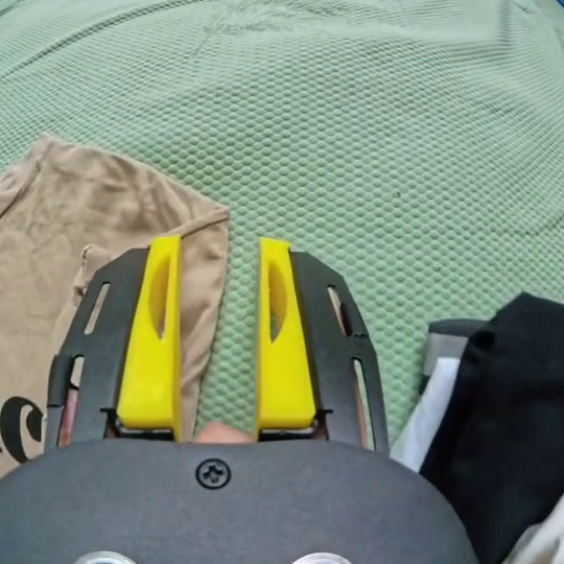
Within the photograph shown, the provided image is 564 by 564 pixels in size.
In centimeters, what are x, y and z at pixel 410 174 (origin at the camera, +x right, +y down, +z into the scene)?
(9.4, -7.2, 19.0)

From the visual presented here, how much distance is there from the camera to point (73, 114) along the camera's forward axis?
18.5 centimetres

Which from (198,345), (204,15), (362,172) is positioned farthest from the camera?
(204,15)

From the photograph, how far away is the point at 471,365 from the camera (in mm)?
128

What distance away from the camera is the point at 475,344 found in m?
0.132

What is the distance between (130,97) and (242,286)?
18.6cm

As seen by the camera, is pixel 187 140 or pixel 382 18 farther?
pixel 382 18

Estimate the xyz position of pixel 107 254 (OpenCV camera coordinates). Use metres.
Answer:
(-0.117, -0.017, 0.171)

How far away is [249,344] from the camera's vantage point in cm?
17.0

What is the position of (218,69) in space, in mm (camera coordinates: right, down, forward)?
(-45, -174, 195)

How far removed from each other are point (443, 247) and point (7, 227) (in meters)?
0.333

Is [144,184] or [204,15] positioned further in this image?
[204,15]

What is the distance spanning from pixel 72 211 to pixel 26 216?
4.9 centimetres

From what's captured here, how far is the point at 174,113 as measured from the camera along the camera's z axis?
185 mm

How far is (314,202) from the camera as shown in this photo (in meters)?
0.184

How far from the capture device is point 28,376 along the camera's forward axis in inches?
6.15

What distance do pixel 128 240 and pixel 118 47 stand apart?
22.0 cm

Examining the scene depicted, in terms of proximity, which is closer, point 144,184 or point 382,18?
point 144,184

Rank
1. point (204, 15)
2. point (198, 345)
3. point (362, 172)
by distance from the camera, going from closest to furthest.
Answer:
1. point (198, 345)
2. point (362, 172)
3. point (204, 15)

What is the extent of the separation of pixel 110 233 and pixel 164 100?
0.378ft

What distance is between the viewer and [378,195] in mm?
186

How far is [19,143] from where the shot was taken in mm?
178

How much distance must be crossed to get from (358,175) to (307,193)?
3.9 centimetres
